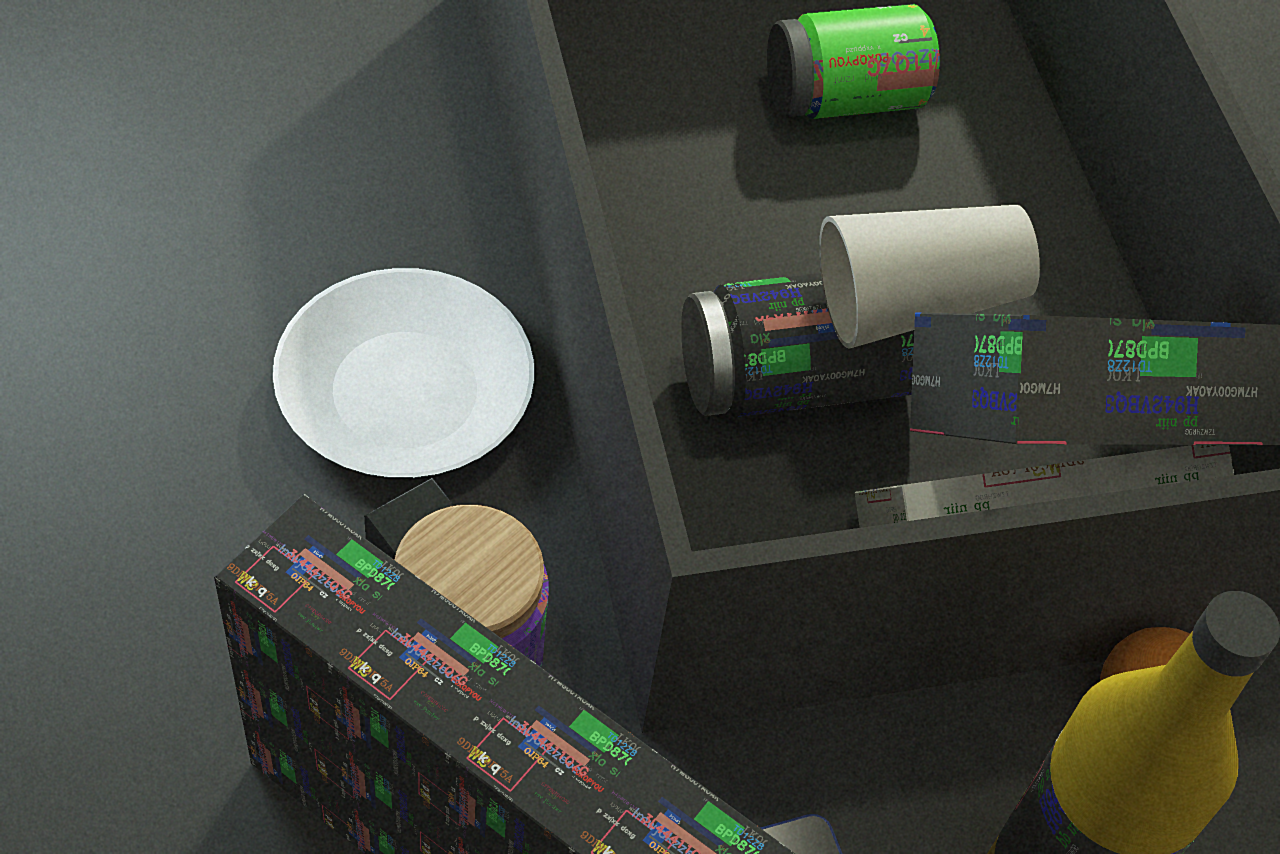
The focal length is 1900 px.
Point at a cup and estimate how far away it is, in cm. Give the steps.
Position in the image: (923, 266)
Opposite edges: (822, 283), (1039, 266)
Span in the image = √((1039 − 822)² + (283 − 266)²) = 218 px
Actual span ≈ 12.6 cm
Distance from the camera = focal length × actual span ÷ span in the image = 1900 × 12.6 ÷ 218 = 109.8 cm
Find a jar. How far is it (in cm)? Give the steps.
Position in the image: (853, 62)
Opposite edges: (767, 70), (938, 53)
Span in the image = √((938 − 767)² + (70 − 53)²) = 172 px
Actual span ≈ 11.6 cm
Distance from the camera = focal length × actual span ÷ span in the image = 1900 × 11.6 ÷ 172 = 128.1 cm
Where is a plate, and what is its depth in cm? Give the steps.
Position in the image: (403, 372)
Opposite edges: (273, 372), (533, 372)
Span in the image = 533 − 273 = 260 px
Actual span ≈ 15.4 cm
Distance from the camera = focal length × actual span ÷ span in the image = 1900 × 15.4 ÷ 260 = 112.5 cm
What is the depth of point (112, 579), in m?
1.07
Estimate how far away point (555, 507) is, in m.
1.12
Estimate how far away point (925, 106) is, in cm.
132.8
